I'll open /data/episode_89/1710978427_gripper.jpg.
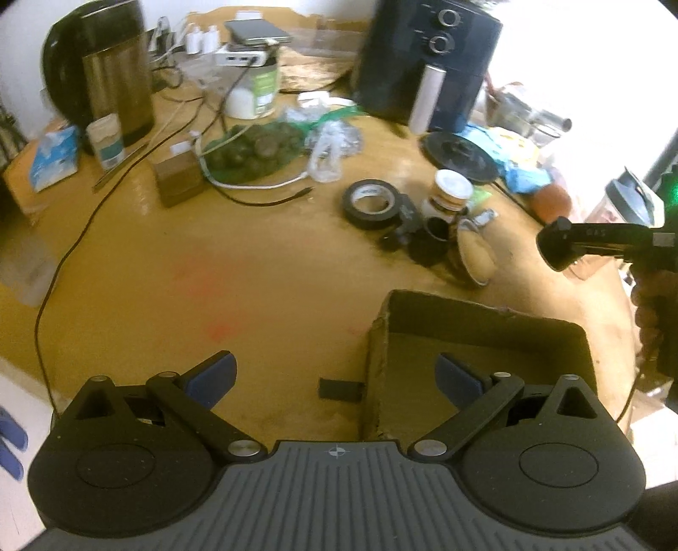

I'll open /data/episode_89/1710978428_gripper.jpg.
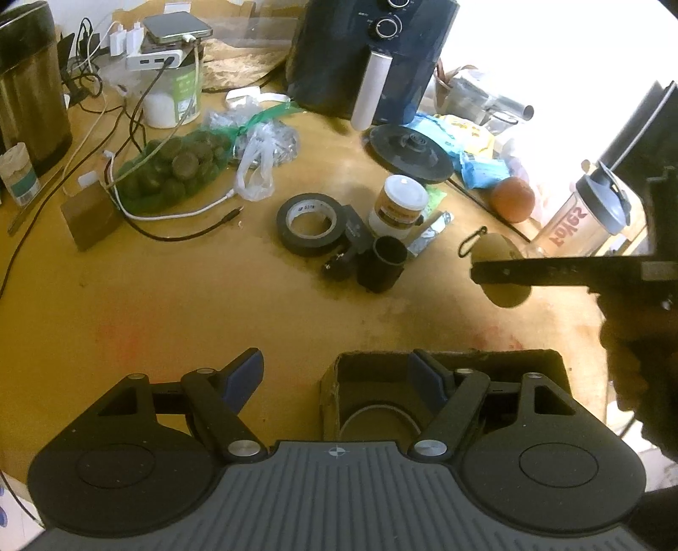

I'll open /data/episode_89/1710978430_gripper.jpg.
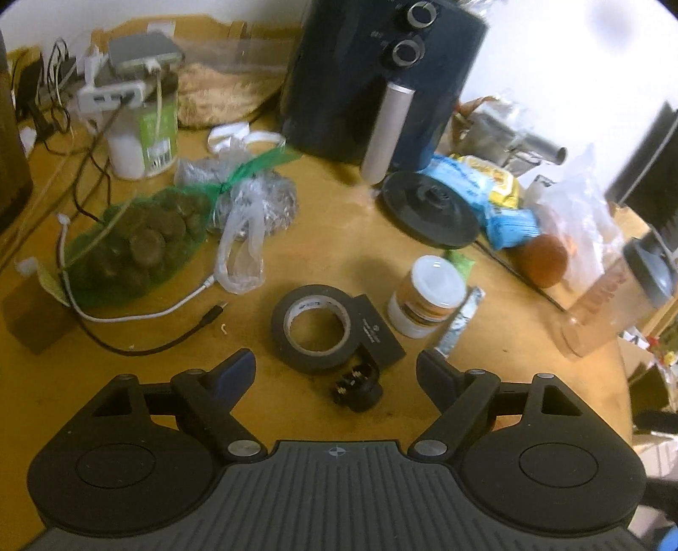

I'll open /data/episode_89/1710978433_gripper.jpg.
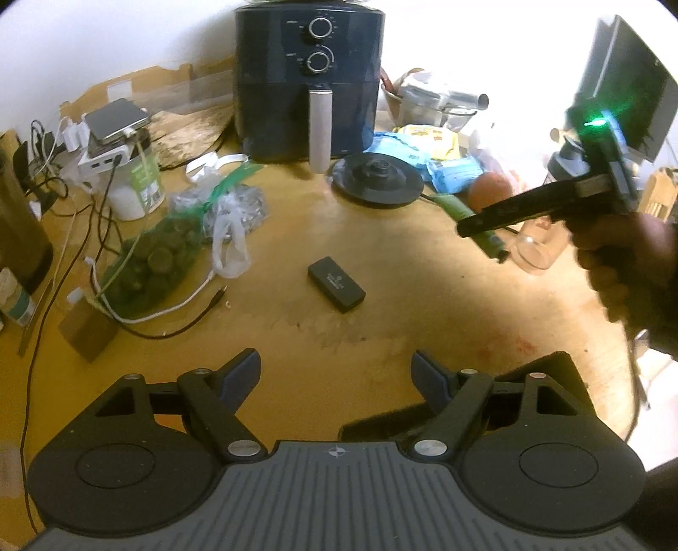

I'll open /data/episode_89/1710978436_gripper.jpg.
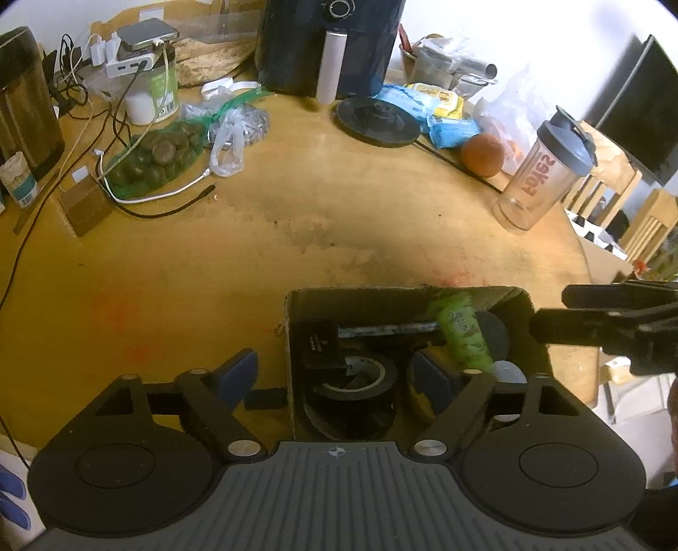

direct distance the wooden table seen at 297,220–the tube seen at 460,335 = 22.4 cm.
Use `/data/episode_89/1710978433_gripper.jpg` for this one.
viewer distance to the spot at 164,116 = 55.9 cm.
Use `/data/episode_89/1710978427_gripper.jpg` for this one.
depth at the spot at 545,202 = 46.0 cm.
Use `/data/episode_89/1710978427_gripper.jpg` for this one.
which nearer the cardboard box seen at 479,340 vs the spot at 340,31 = The cardboard box seen at 479,340.
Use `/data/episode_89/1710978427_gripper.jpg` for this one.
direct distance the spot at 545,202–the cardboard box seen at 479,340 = 34.1 cm.
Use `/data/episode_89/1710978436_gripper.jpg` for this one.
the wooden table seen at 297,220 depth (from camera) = 36.4 cm.
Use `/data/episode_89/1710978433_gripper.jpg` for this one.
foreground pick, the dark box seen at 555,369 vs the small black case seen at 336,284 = The dark box.
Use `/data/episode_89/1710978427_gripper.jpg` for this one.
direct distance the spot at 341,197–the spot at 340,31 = 58.9 cm.
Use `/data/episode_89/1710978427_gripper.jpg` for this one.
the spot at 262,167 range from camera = 39.3 cm.
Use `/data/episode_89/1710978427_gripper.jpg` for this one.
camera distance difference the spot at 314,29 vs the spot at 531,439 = 58.6 cm.
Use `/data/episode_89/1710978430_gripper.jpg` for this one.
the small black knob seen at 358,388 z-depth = 21.8 cm.
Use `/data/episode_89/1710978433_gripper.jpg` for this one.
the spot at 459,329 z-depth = 35.0 cm.
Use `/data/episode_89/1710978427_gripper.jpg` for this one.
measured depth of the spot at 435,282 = 36.2 cm.
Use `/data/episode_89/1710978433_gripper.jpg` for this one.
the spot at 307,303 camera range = 35.5 cm.
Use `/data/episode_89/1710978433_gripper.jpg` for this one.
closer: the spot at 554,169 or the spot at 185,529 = The spot at 185,529.
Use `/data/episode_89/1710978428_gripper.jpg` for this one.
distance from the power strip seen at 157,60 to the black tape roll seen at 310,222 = 29.5 cm.
